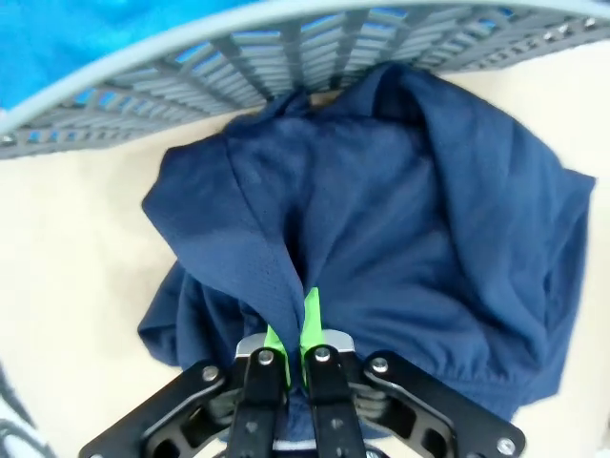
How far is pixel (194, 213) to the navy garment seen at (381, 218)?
0.076 meters
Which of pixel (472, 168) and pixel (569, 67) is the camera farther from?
Pixel (569, 67)
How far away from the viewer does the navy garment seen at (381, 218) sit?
0.144 meters
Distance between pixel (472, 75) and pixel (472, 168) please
0.076 meters
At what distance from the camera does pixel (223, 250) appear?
0.115 meters
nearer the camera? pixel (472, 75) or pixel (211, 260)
Pixel (211, 260)
